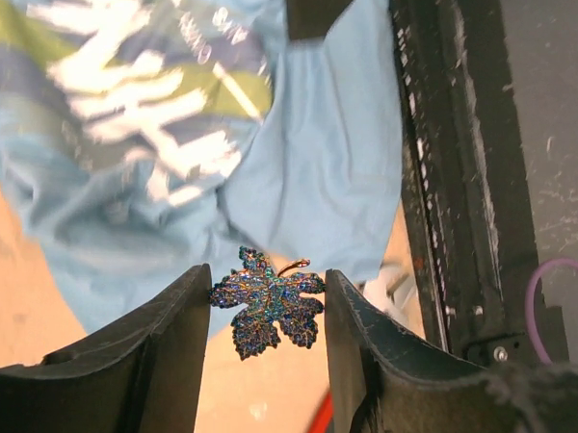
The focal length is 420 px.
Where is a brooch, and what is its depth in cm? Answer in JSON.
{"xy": [257, 288], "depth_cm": 14.5}
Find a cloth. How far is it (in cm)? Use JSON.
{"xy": [84, 87], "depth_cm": 36.4}
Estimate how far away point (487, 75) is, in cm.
42.0
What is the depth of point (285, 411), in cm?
40.3
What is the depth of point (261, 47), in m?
0.352
